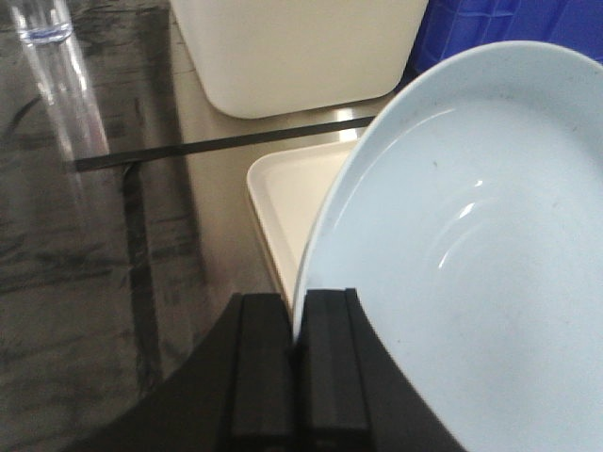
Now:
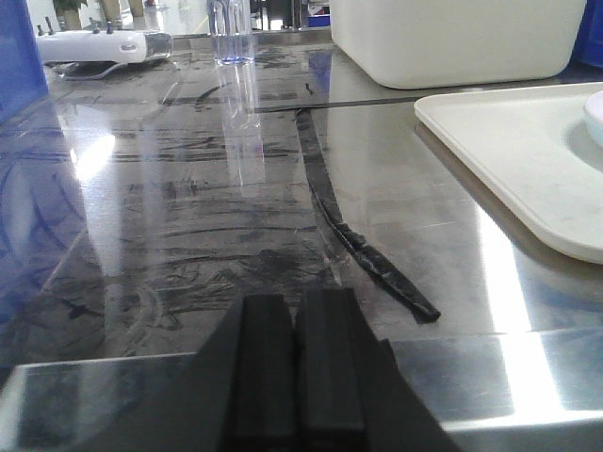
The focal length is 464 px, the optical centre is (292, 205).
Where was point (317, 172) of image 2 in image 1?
[144, 308]
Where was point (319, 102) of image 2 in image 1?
[150, 145]
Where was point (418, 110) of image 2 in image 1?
[250, 188]
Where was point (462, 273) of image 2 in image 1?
out of view
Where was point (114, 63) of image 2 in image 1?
out of view
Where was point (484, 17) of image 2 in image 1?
[319, 58]
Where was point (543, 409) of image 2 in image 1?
out of view
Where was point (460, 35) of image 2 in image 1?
[295, 75]
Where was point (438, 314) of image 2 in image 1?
out of view
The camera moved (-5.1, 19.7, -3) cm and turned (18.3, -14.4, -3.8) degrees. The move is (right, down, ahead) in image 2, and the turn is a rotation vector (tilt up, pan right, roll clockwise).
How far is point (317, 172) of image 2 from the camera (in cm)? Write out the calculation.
Same point in image 1: (144, 308)
Lens distortion: small
Corrected for the turn = (144, 308) rotated by (-18.3, 14.4, 3.8) degrees = (243, 464)
Shift in y = 464 − 172 = 292 px
Pixels from centre = 464 − 205 = 259 px
Depth = (focal length × move down − pixels from centre × move ahead) ÷ shift = (464 × 19.7 − 259 × (-3)) ÷ 292 = (9140.8 − (-777)) ÷ 292 = 9917.8 ÷ 292 = 34.0 cm
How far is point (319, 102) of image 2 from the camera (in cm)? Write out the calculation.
Same point in image 1: (150, 145)
Lens distortion: small
Corrected for the turn = (150, 145) rotated by (-18.3, 14.4, 3.8) degrees = (270, 289)
Shift in y = 289 − 102 = 187 px
Pixels from centre = 289 − 205 = 84 px
Depth = (focal length × move down − pixels from centre × move ahead) ÷ shift = (464 × 19.7 − 84 × (-3)) ÷ 187 = (9140.8 − (-252)) ÷ 187 = 9392.8 ÷ 187 = 50.2 cm
